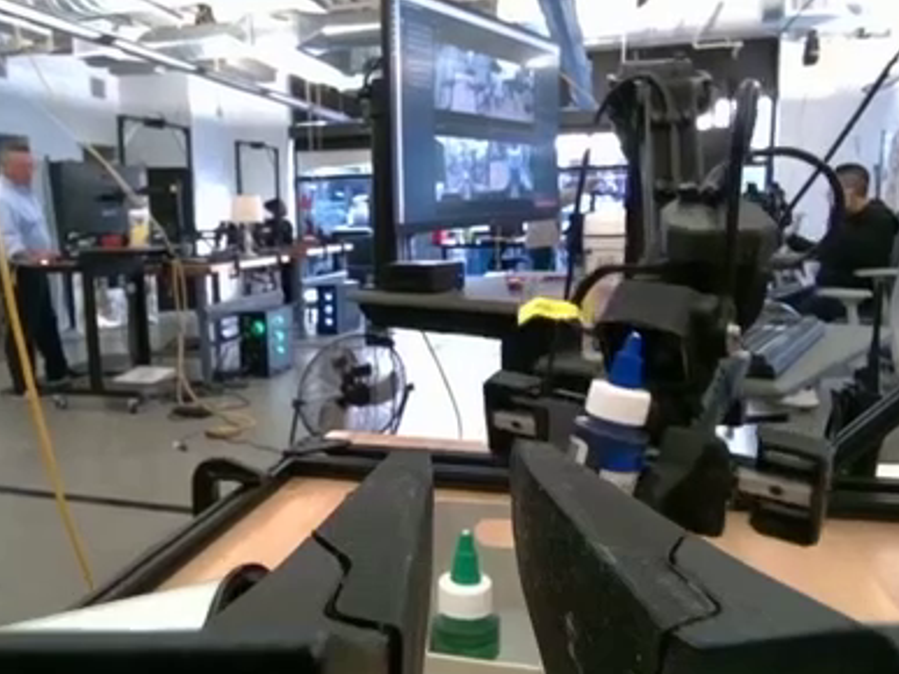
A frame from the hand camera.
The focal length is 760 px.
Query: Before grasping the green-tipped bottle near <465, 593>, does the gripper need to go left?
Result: No.
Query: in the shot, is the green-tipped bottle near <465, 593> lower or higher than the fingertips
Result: Lower.
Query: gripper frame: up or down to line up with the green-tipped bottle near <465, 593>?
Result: Down.
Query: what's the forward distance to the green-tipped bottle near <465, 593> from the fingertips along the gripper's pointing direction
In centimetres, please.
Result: 18.2 centimetres.
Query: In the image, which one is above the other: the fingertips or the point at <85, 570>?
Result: The fingertips.
